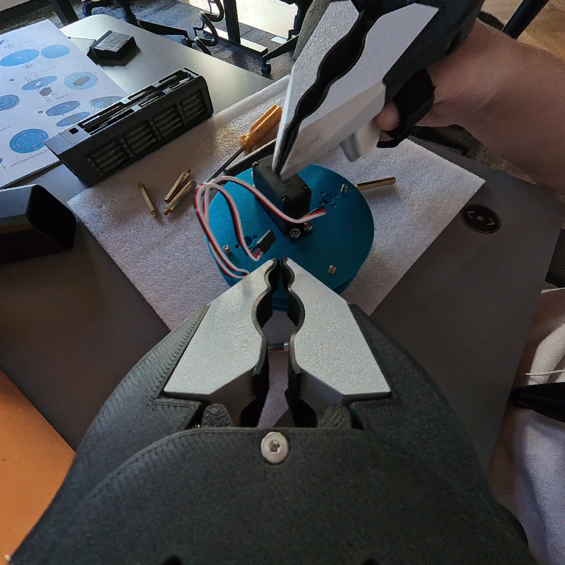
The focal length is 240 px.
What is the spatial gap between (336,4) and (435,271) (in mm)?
191

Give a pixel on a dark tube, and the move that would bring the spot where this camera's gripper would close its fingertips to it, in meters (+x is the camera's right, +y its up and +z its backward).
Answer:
(33, 220), offset (-0.190, 0.033, -0.029)

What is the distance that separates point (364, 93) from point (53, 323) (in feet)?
0.857

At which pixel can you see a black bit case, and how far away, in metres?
(131,128), 0.236 metres

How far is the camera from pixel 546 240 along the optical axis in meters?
0.215

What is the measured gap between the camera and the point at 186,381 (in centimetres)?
6.8

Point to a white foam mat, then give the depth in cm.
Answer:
[137, 238], 21.5 cm

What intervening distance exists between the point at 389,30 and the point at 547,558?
298mm

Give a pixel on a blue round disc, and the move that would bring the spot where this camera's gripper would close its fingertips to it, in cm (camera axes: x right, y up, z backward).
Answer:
(330, 244), offset (3.3, 1.1, -0.7)

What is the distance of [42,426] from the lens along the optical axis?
0.148 meters

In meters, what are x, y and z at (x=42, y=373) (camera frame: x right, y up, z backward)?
(-0.172, -0.065, -0.170)

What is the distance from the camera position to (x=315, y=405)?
7.2 cm

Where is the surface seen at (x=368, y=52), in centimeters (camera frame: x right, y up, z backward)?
(4.3, 11.5, -11.9)

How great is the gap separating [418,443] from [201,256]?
0.634 feet

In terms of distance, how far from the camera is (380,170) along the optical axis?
248mm

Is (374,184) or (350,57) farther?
(374,184)

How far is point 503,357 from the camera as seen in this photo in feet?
0.568

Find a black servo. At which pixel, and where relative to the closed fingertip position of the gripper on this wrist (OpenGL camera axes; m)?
(284, 189), offset (0.002, 0.039, 0.015)

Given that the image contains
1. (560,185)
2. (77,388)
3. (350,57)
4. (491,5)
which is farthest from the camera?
(491,5)

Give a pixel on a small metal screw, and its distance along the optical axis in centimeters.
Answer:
(276, 345), 16.8 centimeters

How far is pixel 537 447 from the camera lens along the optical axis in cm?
15.0

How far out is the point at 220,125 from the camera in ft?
0.918

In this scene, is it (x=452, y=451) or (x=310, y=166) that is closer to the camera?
(x=452, y=451)
